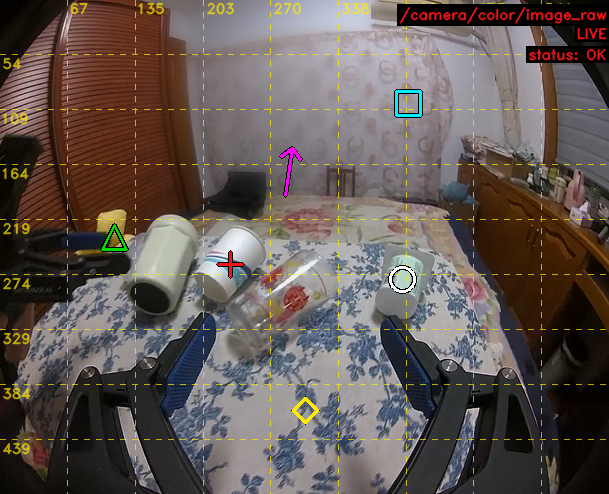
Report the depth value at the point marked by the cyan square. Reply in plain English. The point marked by the cyan square is at a depth of 146.6cm.
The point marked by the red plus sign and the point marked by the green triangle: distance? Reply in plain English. The Euclidean distance from the point marked by the red plus sign to the point marked by the green triangle measures 62.4cm.
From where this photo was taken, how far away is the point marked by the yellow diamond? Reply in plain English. The camera sees the point marked by the yellow diamond at a depth of 15.8cm.
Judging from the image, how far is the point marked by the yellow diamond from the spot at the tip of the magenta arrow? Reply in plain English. The real-world distance between the point marked by the yellow diamond and the spot at the tip of the magenta arrow is approximately 202.6cm.
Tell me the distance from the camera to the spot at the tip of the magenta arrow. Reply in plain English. The spot at the tip of the magenta arrow sits 189.8cm from the camera.
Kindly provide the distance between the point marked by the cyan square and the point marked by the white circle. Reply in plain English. The distance from the point marked by the cyan square to the point marked by the white circle is 192.5cm.
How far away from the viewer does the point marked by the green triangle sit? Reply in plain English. The range from the camera to the point marked by the green triangle is 59.5cm.
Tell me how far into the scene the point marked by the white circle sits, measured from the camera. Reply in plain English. The point marked by the white circle sits 22.1cm from the camera.
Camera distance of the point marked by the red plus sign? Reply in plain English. The camera is separated from the point marked by the red plus sign by 26.5cm.
